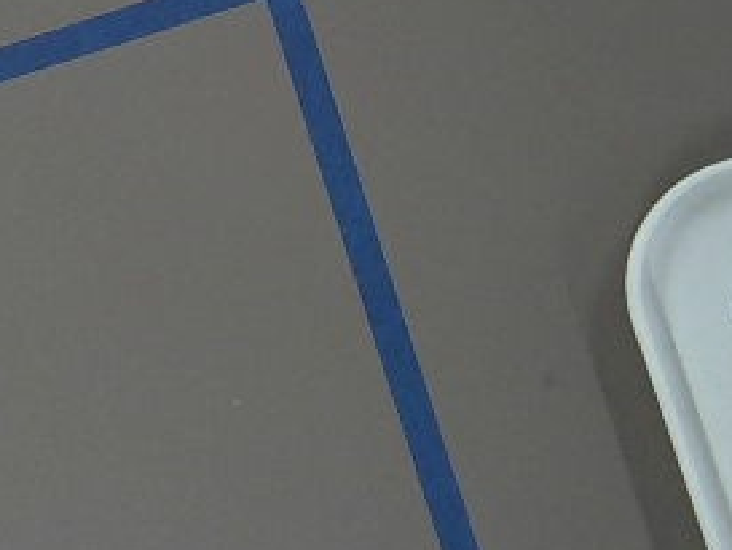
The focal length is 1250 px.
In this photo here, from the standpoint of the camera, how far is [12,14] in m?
0.35

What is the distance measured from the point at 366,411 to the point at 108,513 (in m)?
0.08

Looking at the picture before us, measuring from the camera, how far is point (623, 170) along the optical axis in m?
0.36

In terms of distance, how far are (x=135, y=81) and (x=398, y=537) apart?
147 millimetres

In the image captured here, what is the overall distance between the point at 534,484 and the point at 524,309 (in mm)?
48

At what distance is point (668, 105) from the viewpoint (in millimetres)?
356

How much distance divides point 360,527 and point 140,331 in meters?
0.08

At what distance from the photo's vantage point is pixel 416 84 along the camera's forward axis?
35.3cm

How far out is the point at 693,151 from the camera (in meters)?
0.36

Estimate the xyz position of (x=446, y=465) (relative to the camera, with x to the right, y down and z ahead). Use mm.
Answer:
(22, 52, 358)

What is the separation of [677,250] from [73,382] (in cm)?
17.1

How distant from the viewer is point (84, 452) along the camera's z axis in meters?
0.35

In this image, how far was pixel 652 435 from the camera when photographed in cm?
36.1

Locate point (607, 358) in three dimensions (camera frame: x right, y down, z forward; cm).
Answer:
(6.6, 2.2, 35.9)

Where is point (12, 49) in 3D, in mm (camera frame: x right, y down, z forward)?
(-102, -64, 347)

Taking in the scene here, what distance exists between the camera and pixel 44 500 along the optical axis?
35.4cm

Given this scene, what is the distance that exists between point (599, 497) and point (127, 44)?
182mm

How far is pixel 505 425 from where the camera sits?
1.177 feet
